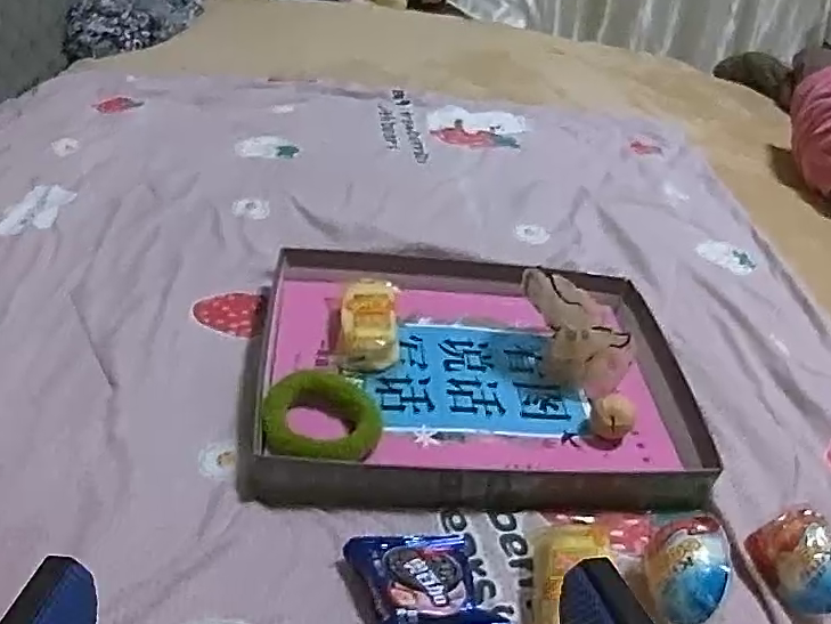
**Let's figure out how wide the green scrunchie at [323, 390] is.**
7.5 cm

**The green scrunchie at [323, 390] or the dark blue Oreo cookie packet at [417, 581]: which one is nearer the camera?**
The dark blue Oreo cookie packet

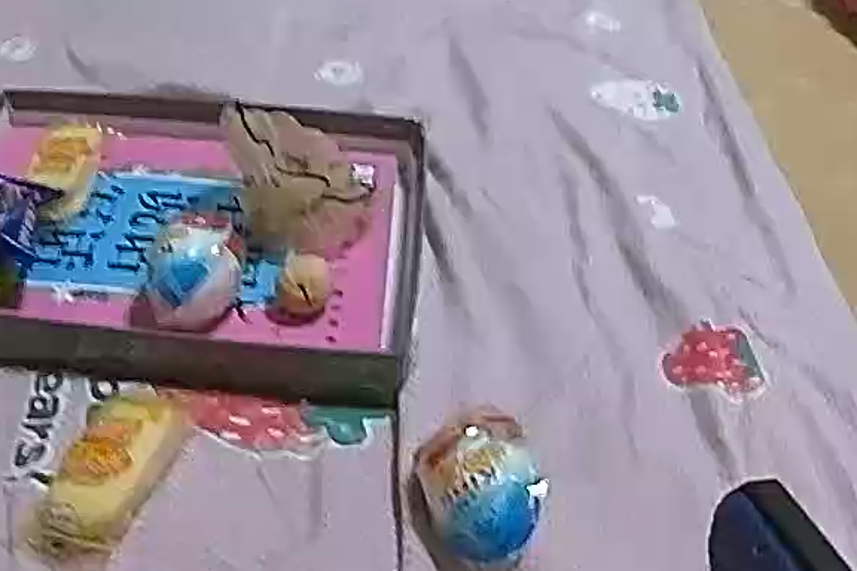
**Let's figure out how wide the toy egg at [195, 257] is.**
5.0 cm

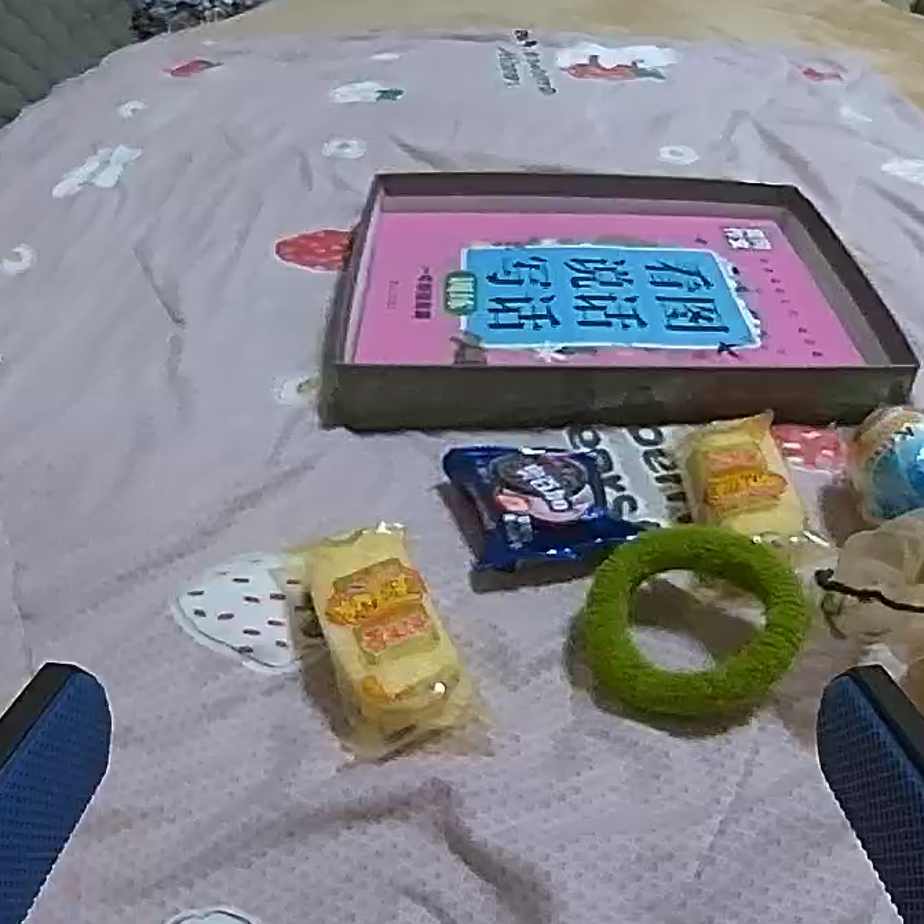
**Let's figure out how wide the yellow snack packet at [404, 685] is.**
3.9 cm

